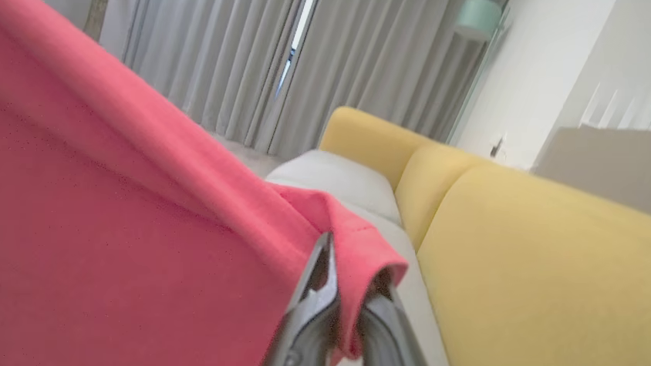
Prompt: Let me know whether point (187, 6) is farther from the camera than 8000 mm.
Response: no

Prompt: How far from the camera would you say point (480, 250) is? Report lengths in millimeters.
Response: It's roughly 780 mm from the lens.

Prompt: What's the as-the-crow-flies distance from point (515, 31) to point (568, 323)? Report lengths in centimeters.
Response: About 252.6 cm.

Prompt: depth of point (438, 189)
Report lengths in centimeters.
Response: About 135.9 cm from the camera.

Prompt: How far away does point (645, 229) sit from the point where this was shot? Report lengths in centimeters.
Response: It's roughly 45.4 cm from the lens.

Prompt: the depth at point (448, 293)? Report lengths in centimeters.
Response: It's roughly 83.4 cm from the lens.

